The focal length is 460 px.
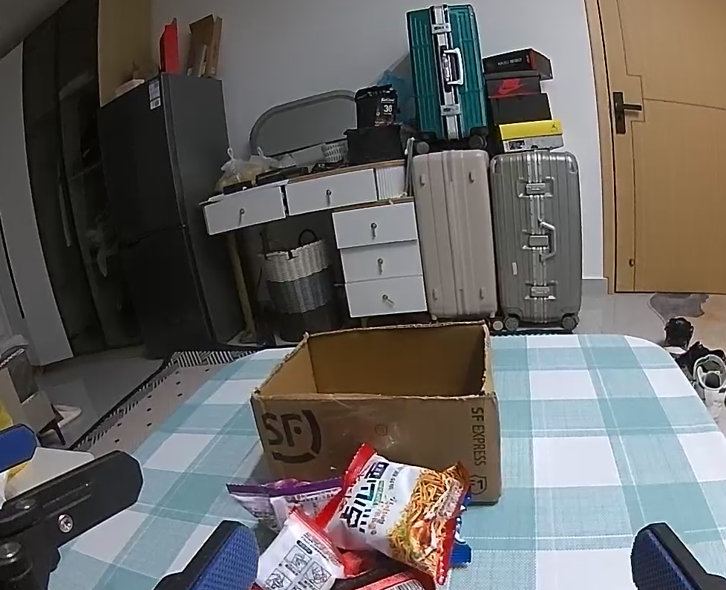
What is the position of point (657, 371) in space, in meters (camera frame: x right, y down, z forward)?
(0.420, 0.093, 0.553)

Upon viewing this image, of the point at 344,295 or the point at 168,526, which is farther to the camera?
the point at 344,295

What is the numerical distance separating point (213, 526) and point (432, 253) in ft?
6.061

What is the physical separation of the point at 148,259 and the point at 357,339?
7.737 ft

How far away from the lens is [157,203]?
236.8cm

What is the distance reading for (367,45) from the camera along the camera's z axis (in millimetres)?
2352

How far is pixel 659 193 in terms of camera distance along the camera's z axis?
226.2cm

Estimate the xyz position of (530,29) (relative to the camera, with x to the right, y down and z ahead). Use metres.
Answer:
(0.844, -1.593, 2.192)

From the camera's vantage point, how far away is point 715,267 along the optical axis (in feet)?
7.410

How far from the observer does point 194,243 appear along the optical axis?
2.398 m

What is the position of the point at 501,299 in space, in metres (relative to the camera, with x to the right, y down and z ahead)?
(0.661, 0.011, 2.138)

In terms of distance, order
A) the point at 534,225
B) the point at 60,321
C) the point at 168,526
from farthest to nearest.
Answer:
the point at 60,321, the point at 534,225, the point at 168,526

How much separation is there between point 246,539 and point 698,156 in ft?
9.823

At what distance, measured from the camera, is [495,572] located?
0.301 m

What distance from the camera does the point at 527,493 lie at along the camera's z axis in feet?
1.256

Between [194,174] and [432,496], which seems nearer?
[432,496]

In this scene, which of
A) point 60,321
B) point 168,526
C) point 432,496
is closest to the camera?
point 432,496

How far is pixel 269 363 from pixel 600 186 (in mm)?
2265

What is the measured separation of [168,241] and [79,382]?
116.0cm

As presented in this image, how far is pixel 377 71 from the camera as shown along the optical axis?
7.795ft

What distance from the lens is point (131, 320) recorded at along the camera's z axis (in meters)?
2.772

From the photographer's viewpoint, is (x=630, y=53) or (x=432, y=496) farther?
(x=630, y=53)

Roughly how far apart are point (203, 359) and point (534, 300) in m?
1.776
